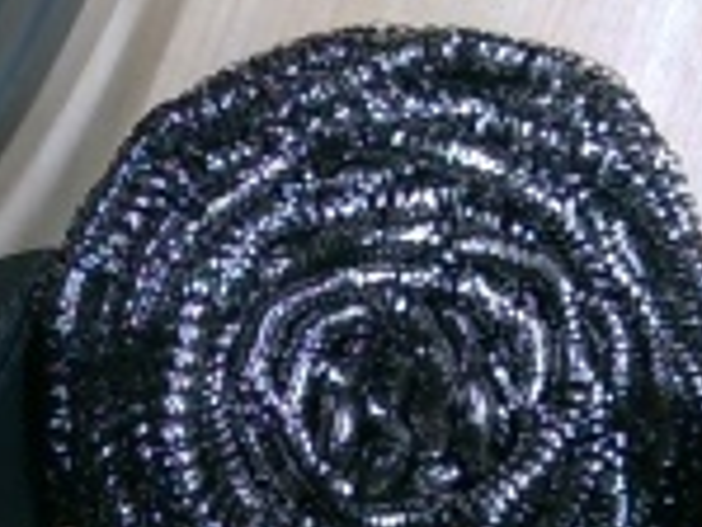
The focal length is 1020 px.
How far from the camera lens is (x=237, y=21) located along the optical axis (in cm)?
16.8

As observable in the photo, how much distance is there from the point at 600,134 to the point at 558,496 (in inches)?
1.11

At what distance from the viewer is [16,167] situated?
0.161 m

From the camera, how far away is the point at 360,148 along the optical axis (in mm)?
79

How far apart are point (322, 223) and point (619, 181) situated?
0.077 ft

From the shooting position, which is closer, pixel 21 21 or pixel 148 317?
pixel 148 317

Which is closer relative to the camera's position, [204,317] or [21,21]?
[204,317]

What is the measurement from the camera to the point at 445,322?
0.078 meters

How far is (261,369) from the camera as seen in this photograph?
0.077 metres

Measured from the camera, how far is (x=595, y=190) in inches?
3.19

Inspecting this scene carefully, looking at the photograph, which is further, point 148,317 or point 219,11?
point 219,11

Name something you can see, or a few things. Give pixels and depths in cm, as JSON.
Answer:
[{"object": "scourer", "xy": [379, 374], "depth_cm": 7.7}]

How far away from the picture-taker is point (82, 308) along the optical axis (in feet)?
0.261

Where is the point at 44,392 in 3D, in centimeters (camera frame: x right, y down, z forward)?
(-2.6, 1.1, 8.4)

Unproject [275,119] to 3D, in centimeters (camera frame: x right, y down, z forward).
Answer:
(-0.6, -1.1, 7.9)

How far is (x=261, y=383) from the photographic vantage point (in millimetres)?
77
